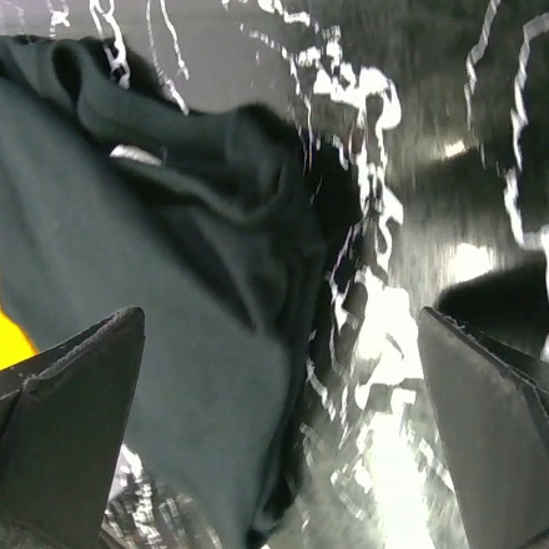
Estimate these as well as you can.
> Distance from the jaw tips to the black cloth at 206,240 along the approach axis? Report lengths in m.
0.039
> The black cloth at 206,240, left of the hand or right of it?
left
